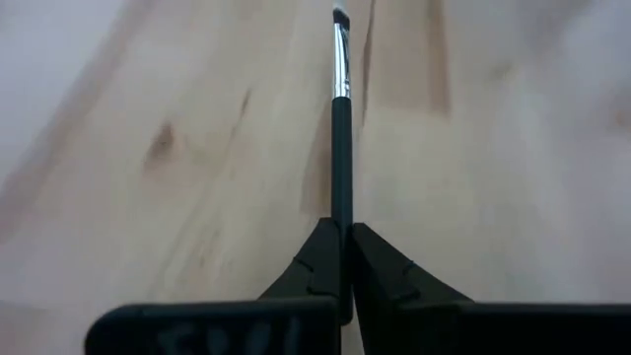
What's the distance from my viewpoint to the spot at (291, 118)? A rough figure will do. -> 0.14 m
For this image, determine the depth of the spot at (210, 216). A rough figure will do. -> 0.12 m
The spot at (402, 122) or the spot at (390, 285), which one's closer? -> the spot at (390, 285)
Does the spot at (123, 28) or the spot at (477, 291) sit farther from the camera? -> the spot at (123, 28)
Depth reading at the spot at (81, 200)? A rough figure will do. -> 0.11 m
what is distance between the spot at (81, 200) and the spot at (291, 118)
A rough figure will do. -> 0.09 m
